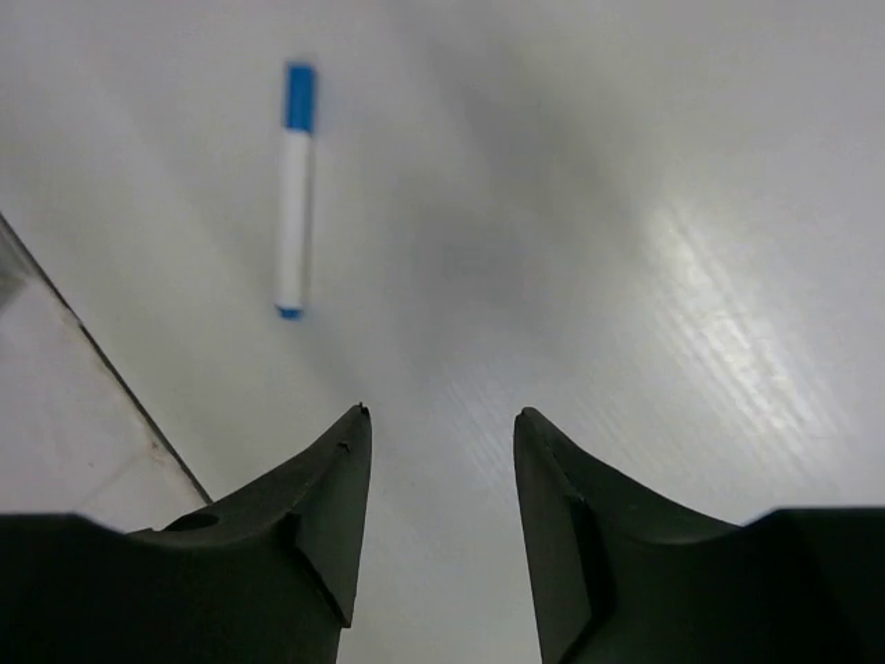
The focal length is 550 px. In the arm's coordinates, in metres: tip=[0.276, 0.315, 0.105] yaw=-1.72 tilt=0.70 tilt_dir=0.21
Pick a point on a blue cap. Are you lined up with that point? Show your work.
Blue cap: pixel (299, 72)
Going straight down, the gripper lands at: (515, 334)
Offset right in the image ≈ -0.102 m
Offset up in the image ≈ 0.123 m
Image right, in the arm's axes = (cos(yaw), sin(yaw)) = (cos(-1.72), sin(-1.72)) = (-0.149, -0.989)
Image up, in the arm's axes = (-sin(yaw), cos(yaw)) = (0.989, -0.149)
Move = offset right · image right + offset up · image up = -0.102 · (-0.149, -0.989) + 0.123 · (0.989, -0.149) = (0.137, 0.083) m
New position = tip + move = (0.276, 0.315) + (0.137, 0.083) = (0.413, 0.398) m
Length of the move = √(0.137² + 0.083²) = 0.160 m
Lined up (within 0.02 m)? 0.160 ≥ 0.02, so no
